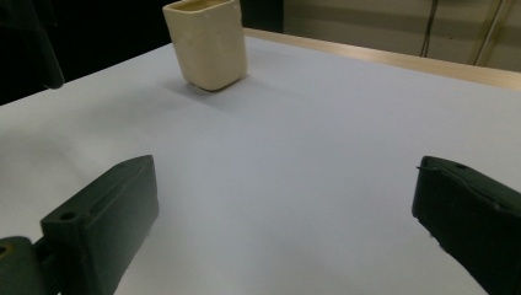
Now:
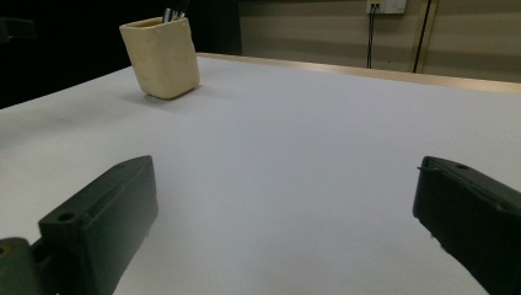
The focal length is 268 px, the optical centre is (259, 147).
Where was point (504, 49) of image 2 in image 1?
out of view
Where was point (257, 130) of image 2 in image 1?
[316, 145]
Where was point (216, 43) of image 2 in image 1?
[258, 12]
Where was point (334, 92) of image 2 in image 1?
[407, 98]
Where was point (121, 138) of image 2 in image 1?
[163, 139]
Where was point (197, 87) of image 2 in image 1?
[243, 77]
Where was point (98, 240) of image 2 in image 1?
on the gripper
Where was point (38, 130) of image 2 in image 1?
[80, 121]
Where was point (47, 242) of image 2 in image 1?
on the gripper
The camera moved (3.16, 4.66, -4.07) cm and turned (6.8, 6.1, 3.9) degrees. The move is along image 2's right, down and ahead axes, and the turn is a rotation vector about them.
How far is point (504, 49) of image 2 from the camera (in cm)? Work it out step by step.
Same point in image 1: out of view, so can't triangulate
Depth by eye ≈ 111.8 cm
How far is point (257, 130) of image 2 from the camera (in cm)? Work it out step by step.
Same point in image 1: (316, 145)
Lens distortion: small
Corrected for the turn = (316, 145) rotated by (-6.8, -6.1, -3.9) degrees = (288, 174)
Parallax in y = 174 - 130 = 44 px
Pixels from centre = 174 - 147 = 27 px
Depth = (focal length × move down - pixels from centre × move ahead) / parallax = (268 × 4.66 - 27 × (-4.07)) / 44 = (1248.88 - (-109.89)) / 44 = 1358.77 / 44 = 30.9 cm
